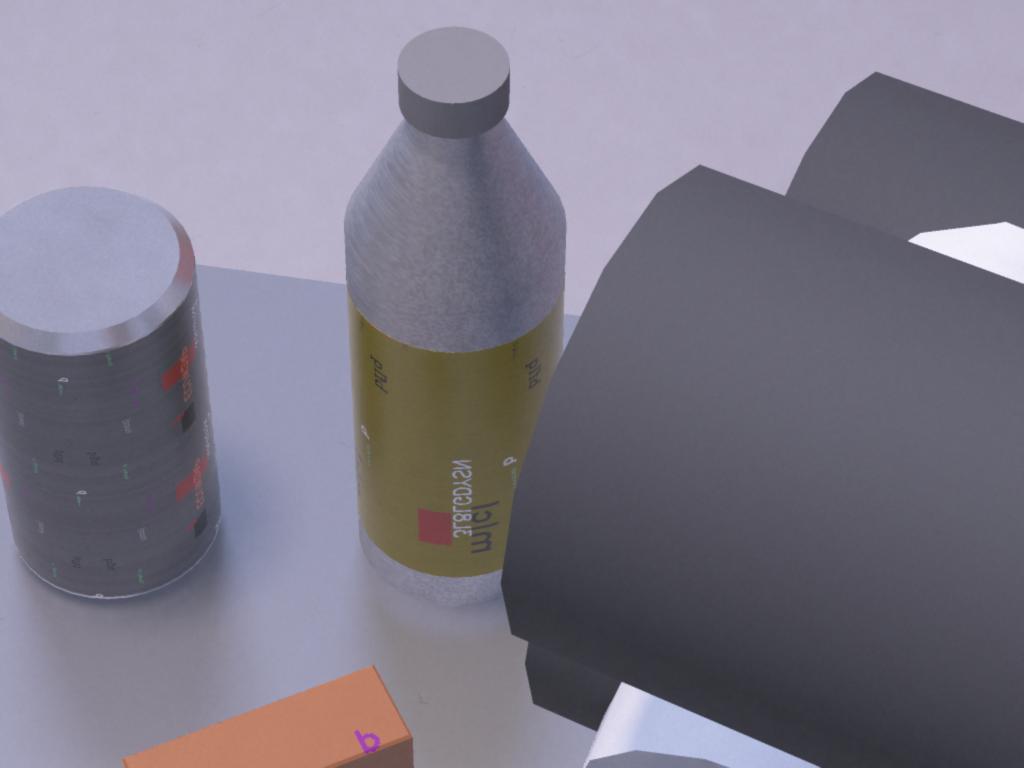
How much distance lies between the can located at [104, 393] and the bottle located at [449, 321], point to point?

Best guess: 0.103 metres.

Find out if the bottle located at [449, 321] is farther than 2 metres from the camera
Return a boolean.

False

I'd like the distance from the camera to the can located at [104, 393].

Depth: 0.829 metres.

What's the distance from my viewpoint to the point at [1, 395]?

It's 0.842 metres away.

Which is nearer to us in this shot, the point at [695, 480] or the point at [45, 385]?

The point at [695, 480] is closest.

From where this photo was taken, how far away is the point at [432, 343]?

0.813 metres.

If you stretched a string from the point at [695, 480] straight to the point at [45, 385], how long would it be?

About 0.320 metres.

